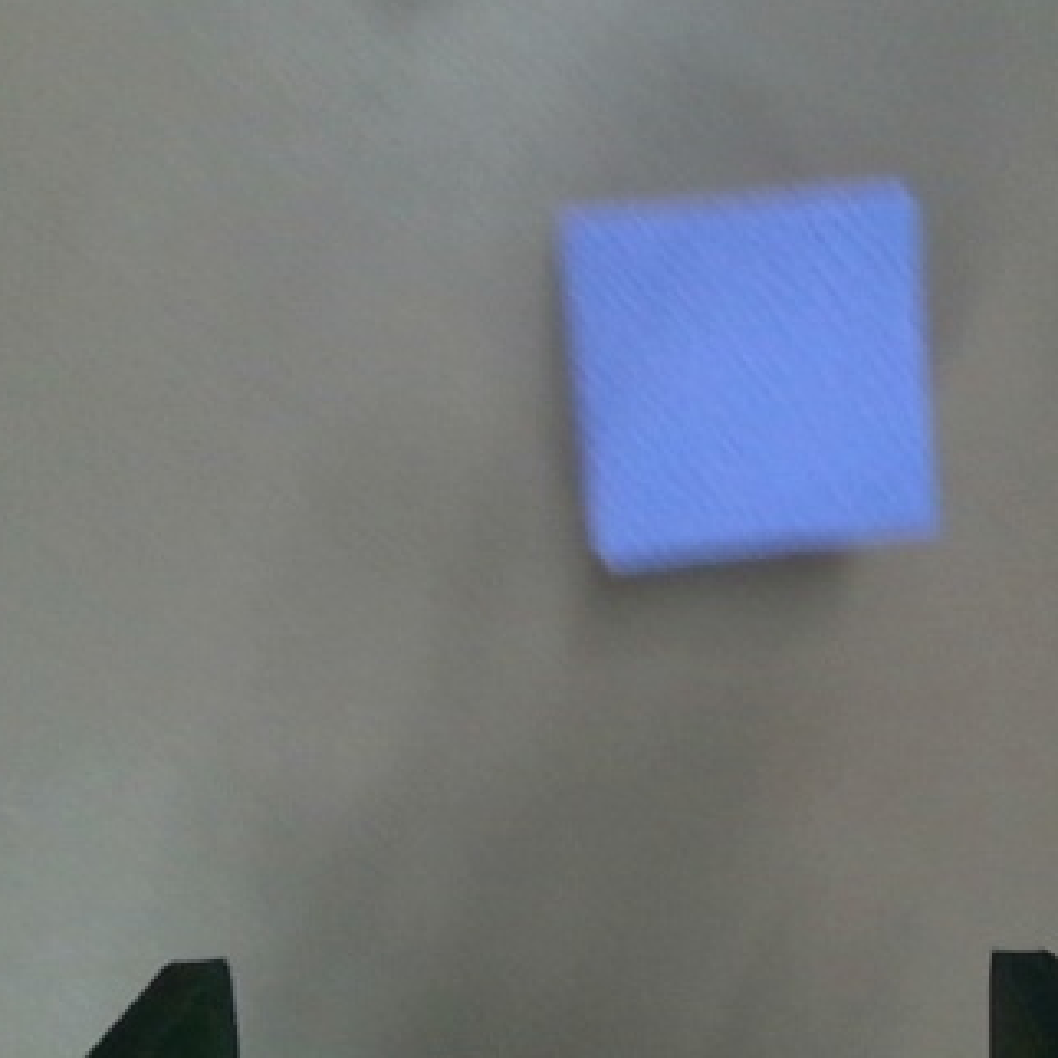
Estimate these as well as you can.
* **width of the purple block at [744, 326] in scene (millimeters):** 60
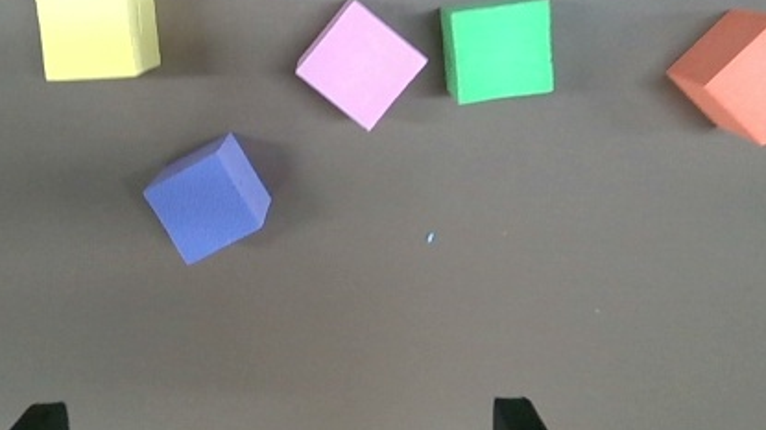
* **width of the green block at [499, 56] in scene (millimeters):** 66
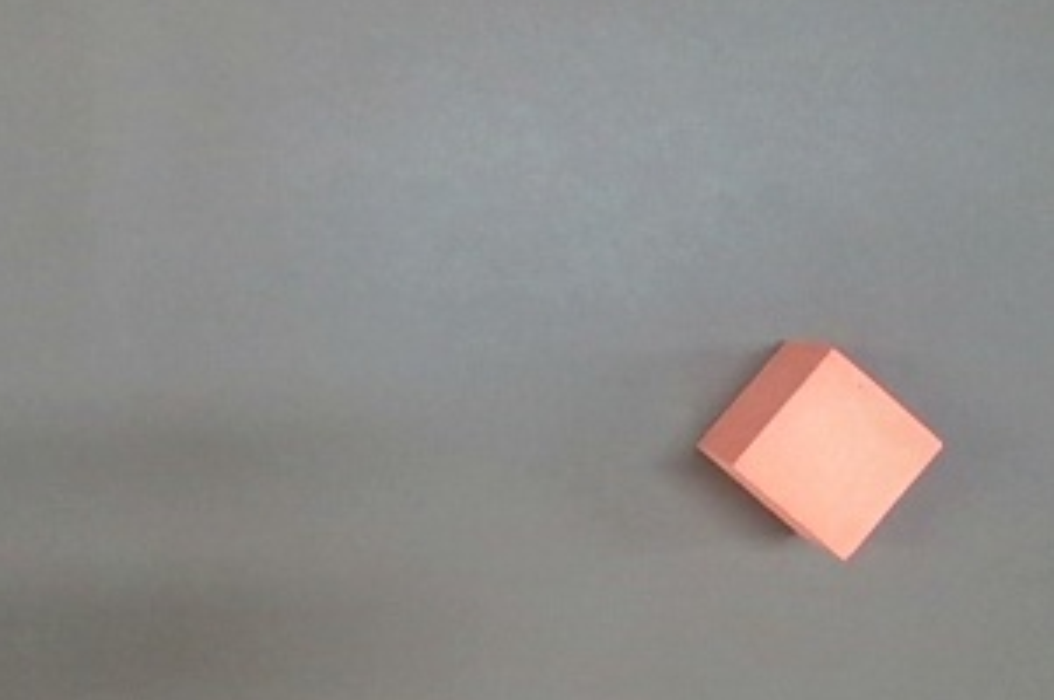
* **width of the orange cube at [817, 439] in scene (millimeters):** 73
